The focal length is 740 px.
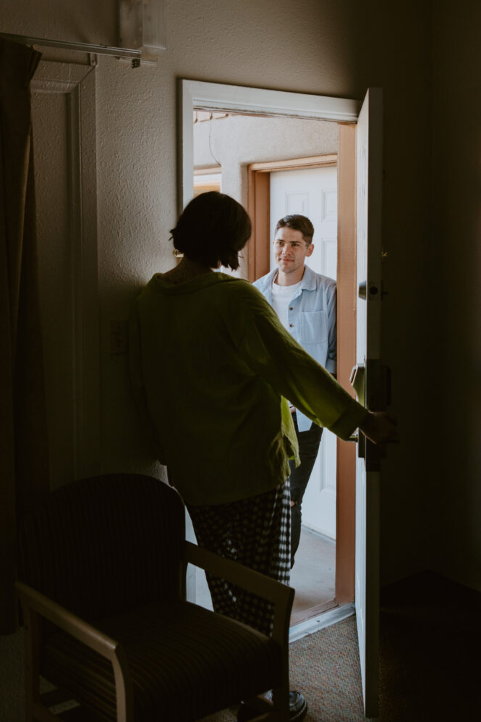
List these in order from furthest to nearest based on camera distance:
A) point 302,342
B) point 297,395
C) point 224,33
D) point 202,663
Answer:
1. point 302,342
2. point 224,33
3. point 297,395
4. point 202,663

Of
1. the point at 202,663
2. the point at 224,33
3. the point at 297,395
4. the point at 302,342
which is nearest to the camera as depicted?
the point at 202,663

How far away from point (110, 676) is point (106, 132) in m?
1.45

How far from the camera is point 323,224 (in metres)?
3.79

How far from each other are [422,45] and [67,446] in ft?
7.03

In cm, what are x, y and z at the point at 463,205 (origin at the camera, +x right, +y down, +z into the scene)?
(90, -63, 299)

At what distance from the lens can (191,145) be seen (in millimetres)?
2310

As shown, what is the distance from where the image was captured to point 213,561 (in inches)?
77.0

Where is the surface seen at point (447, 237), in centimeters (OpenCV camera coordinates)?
(86, -51, 309)

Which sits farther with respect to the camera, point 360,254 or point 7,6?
point 360,254

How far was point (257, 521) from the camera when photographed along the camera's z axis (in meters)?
2.08

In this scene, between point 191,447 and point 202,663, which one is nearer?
point 202,663

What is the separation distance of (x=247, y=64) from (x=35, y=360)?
4.03 ft

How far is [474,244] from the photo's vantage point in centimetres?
296

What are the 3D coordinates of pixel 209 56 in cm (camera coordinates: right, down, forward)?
(-10, -96, 233)

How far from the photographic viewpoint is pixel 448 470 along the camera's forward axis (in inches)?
125

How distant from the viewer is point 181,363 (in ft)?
6.59

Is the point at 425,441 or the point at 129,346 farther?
the point at 425,441

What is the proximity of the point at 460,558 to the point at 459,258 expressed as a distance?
1.26 m

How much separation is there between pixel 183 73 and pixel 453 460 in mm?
1898

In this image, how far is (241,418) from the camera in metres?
2.02

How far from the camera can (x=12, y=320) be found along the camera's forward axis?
189 centimetres

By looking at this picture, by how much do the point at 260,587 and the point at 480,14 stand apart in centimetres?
232
